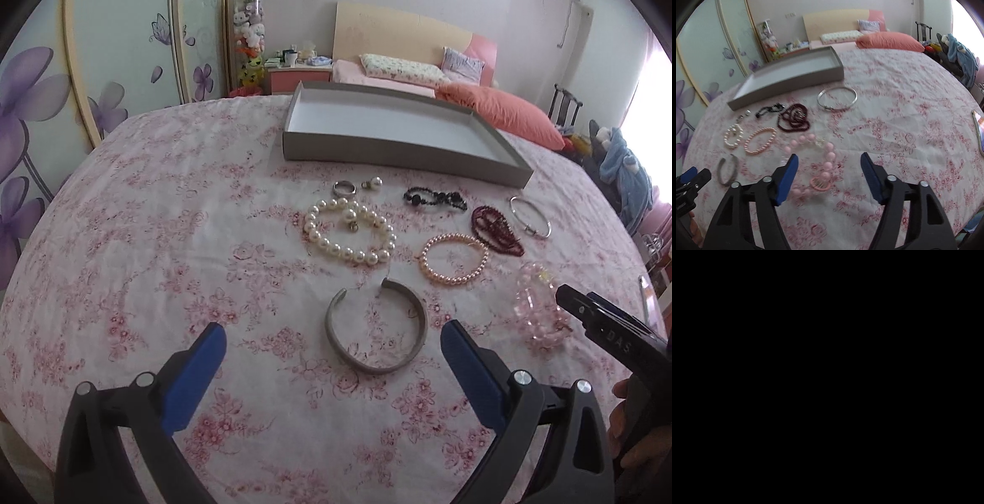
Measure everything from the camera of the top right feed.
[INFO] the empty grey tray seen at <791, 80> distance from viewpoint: 230 millimeters
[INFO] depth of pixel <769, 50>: 1595 millimeters
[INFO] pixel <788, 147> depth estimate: 163 millimeters
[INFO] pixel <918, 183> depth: 100 millimeters
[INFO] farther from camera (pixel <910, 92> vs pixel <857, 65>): pixel <857, 65>
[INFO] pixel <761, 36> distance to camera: 1328 millimeters
